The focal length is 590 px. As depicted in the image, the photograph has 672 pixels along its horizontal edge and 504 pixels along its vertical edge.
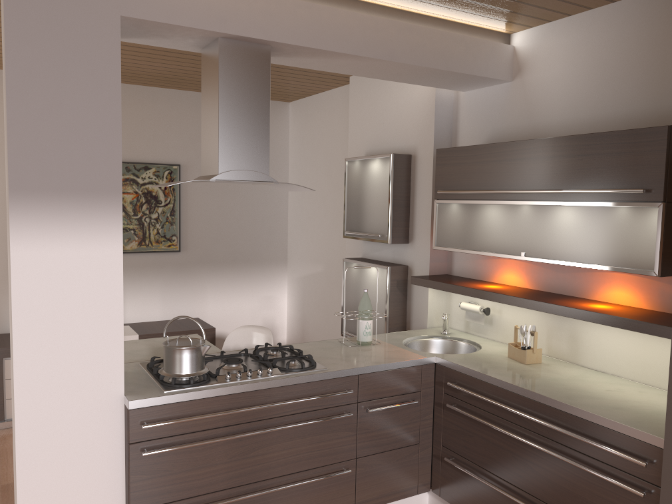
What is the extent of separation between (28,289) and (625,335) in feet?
8.63

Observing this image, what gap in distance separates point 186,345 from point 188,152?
322cm

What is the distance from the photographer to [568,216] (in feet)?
8.93

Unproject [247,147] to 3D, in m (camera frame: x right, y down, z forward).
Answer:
(-0.41, -0.48, 2.70)

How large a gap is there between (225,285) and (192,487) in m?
3.28

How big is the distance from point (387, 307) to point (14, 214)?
242 cm

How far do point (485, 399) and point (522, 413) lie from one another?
22 centimetres

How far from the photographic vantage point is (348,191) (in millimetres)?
4374

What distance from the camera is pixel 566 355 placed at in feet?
10.2

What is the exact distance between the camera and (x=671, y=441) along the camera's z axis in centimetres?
203

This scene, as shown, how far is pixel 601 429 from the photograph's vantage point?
232cm

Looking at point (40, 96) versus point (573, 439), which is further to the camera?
point (573, 439)

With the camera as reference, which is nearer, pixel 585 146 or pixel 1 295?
pixel 585 146

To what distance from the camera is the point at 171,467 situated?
2485 mm

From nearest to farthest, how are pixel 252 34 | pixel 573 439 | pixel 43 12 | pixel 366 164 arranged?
pixel 43 12 < pixel 573 439 < pixel 252 34 < pixel 366 164

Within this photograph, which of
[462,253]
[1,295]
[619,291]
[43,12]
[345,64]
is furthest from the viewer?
[1,295]

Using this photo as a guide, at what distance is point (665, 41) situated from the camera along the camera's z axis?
8.61ft

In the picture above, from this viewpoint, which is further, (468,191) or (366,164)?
(366,164)

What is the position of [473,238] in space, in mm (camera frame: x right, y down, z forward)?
(759, -74, 3262)

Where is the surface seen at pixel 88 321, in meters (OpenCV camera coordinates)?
(-0.99, 0.28, 2.34)

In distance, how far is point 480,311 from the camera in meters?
3.54

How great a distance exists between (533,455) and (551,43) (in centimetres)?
210

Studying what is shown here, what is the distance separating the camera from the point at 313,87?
5.10 meters
